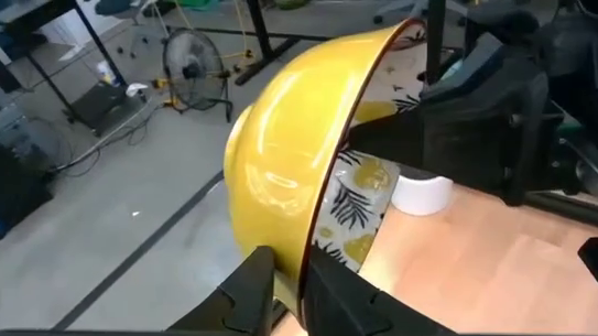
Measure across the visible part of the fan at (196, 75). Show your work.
True size ≈ 56.3 cm
Opposite edges: (193, 30), (199, 109)
Size in the image = √((199 - 193)² + (109 - 30)²) = 79 px
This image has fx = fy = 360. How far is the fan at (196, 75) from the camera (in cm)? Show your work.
Depth = focal length × true size / size in the image = 360 × 56.3 / 79 = 256.6 cm
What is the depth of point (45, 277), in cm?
196.7
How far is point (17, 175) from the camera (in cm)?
231.9
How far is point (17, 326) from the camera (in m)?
1.785
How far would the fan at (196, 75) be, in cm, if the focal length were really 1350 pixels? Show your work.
Depth = focal length × true size / size in the image = 1350 × 56.3 / 79 = 962.1 cm
